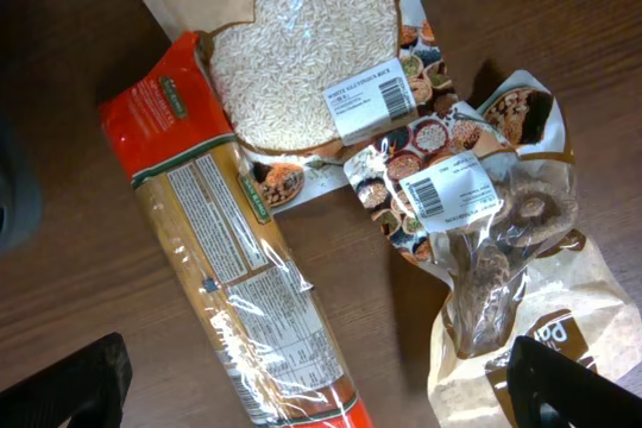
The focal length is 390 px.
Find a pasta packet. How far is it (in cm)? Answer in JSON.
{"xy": [240, 274], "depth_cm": 23.5}
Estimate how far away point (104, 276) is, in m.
0.285
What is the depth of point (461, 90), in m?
0.261
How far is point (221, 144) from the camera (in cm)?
22.0
